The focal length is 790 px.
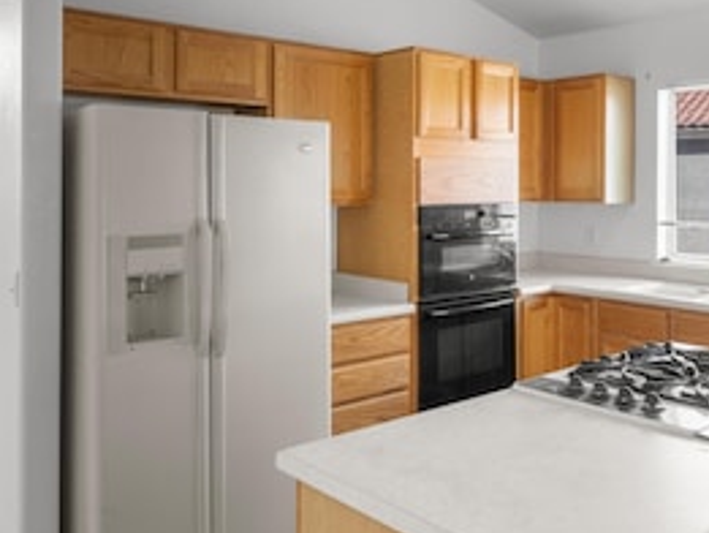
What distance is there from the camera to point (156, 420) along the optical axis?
281cm

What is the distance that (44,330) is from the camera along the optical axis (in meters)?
2.61

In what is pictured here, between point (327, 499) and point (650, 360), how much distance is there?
3.72 ft

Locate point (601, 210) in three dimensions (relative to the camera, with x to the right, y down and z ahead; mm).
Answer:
(1569, -360, 4844)

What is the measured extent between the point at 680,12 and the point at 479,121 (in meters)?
1.36

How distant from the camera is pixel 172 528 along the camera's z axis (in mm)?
2884

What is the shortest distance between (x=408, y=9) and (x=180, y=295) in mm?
2398

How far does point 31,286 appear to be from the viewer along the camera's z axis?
2580 mm

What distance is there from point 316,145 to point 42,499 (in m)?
1.52

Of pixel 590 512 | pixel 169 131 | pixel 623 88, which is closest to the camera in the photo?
pixel 590 512

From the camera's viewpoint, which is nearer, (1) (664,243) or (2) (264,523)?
(2) (264,523)

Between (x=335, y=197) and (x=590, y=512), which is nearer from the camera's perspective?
(x=590, y=512)

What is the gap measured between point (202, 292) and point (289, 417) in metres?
0.65

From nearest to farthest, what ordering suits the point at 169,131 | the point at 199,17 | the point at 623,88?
the point at 169,131, the point at 199,17, the point at 623,88

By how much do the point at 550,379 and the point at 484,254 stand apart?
1.96 metres

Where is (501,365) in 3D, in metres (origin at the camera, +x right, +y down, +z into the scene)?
(0.79, 0.51, 4.21)

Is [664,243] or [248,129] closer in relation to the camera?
[248,129]

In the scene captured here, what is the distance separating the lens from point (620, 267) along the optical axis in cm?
475

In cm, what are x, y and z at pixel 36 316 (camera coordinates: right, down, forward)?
(-97, 14, 259)

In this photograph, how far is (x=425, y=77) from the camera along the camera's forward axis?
12.6 ft

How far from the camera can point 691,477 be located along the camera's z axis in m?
1.48

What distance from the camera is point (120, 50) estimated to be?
3.34 metres

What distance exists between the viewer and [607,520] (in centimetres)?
132
